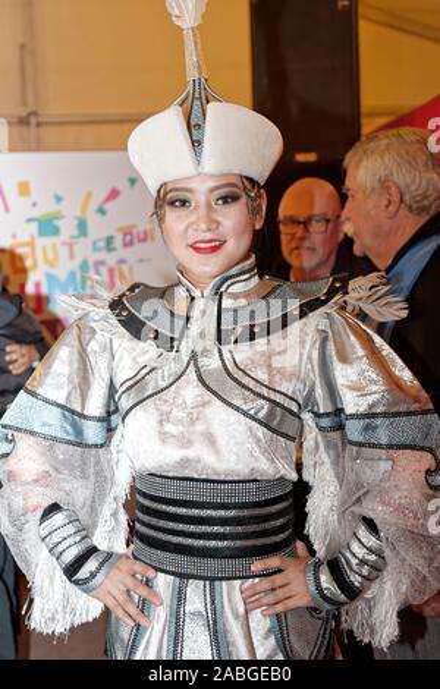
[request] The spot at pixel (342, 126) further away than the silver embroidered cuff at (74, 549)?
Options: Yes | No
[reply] Yes
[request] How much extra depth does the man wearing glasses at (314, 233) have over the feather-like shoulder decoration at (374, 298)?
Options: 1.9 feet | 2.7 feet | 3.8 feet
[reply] 2.7 feet
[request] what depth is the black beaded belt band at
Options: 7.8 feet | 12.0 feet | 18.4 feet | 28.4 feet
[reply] 7.8 feet
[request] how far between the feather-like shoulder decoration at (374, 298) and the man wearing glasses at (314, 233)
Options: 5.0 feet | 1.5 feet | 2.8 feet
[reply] 2.8 feet
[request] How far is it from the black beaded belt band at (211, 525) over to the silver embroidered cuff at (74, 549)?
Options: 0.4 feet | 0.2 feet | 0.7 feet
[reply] 0.7 feet
